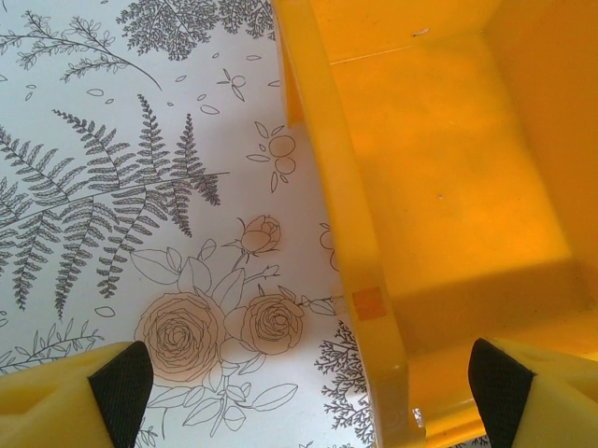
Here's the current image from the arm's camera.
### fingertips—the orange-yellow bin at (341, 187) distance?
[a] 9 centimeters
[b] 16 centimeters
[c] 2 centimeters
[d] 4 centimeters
[d] 4 centimeters

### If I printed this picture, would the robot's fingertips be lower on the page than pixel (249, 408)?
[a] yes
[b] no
[b] no

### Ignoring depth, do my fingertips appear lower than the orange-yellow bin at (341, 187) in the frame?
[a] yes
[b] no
[a] yes

